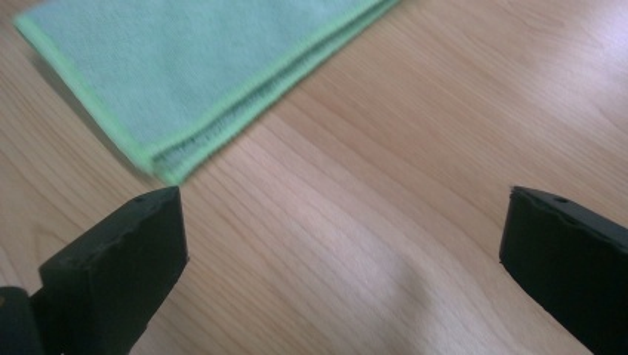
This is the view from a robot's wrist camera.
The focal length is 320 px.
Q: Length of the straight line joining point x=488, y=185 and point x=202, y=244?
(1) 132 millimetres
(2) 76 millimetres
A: 1
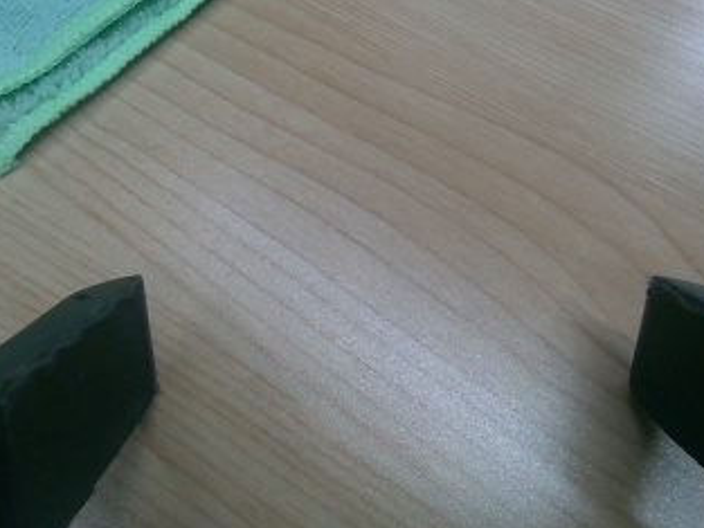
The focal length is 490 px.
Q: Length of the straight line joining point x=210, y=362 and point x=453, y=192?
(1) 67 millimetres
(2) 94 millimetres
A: 1
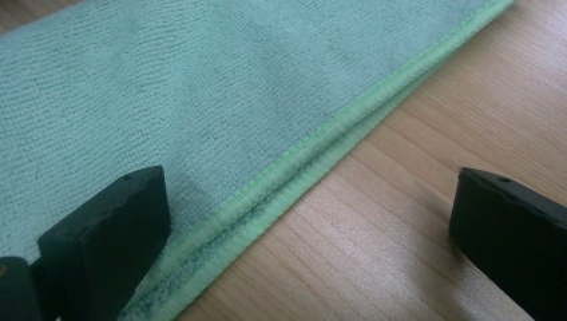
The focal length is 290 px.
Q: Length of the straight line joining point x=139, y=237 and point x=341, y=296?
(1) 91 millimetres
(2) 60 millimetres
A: 2
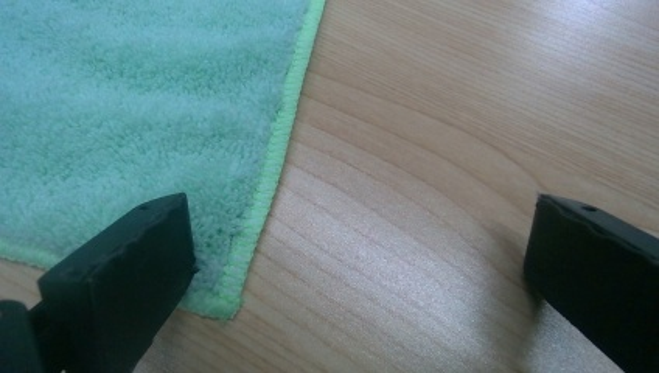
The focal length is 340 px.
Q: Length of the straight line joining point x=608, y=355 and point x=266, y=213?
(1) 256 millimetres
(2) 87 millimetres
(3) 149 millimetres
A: 2
